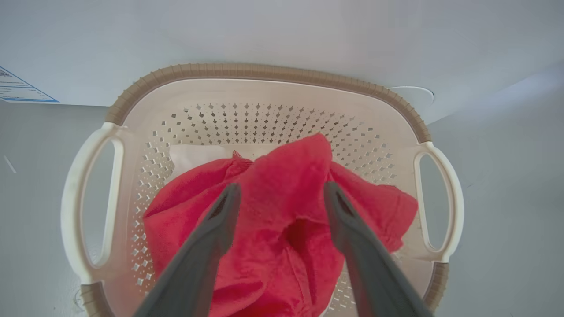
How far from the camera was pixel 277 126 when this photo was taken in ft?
0.913

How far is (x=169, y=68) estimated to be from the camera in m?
0.201

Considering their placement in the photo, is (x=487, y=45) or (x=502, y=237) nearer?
(x=487, y=45)

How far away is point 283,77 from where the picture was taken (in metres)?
0.211

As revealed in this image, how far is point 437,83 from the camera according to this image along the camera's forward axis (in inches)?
8.96

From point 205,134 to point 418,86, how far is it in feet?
0.845

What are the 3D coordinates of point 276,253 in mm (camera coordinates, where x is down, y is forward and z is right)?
(60, 129, -2)

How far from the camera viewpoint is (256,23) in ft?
0.508

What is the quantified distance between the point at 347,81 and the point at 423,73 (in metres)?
0.077

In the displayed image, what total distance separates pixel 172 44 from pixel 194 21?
0.116 feet

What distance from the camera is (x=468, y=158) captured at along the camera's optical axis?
43.6cm

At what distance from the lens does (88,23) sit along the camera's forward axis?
0.497ft

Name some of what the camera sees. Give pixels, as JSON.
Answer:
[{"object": "blue label", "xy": [20, 86]}]

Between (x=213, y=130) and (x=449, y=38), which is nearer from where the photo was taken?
(x=449, y=38)

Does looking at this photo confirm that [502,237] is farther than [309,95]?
Yes

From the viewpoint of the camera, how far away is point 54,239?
0.260 metres

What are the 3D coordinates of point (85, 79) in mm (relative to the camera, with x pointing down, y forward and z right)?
(-81, 226, -213)

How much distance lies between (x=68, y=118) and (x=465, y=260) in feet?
2.280
